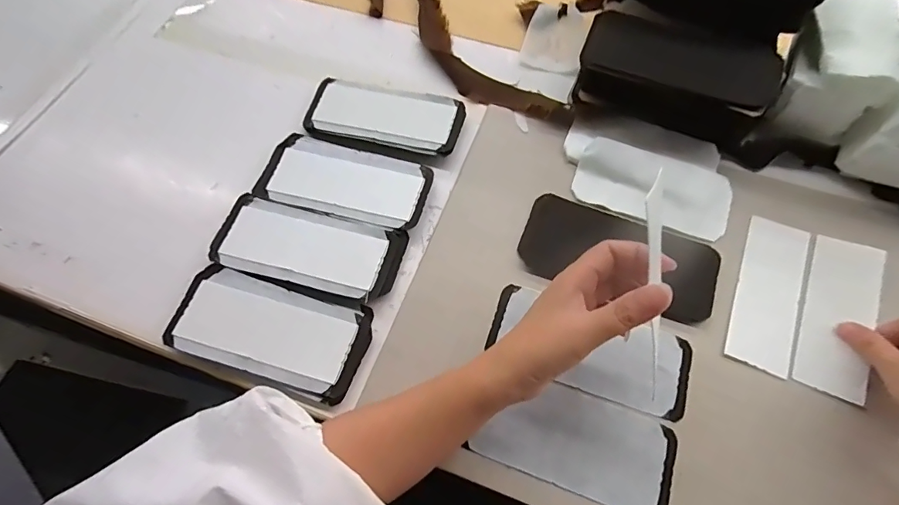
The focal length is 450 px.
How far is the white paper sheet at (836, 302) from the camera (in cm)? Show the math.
Opposite edges: (852, 243), (827, 393)
True span ≈ 13.0 cm
Apparent span = √((852 − 827)² + (393 − 243)²) = 152 px
Distance = focal length × true span / apparent span = 450 × 13.0 / 152 = 38.5 cm
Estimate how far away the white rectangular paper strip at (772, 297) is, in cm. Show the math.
Opposite edges: (783, 224), (755, 367)
True span ≈ 13.1 cm
Apparent span = √((783 − 755)² + (367 − 224)²) = 146 px
Distance = focal length × true span / apparent span = 450 × 13.1 / 146 = 40.4 cm
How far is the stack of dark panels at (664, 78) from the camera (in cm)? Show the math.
Opposite edges: (580, 53), (776, 97)
True span ≈ 20.5 cm
Apparent span = √((776 − 580)² + (97 − 53)²) = 201 px
Distance = focal length × true span / apparent span = 450 × 20.5 / 201 = 45.9 cm
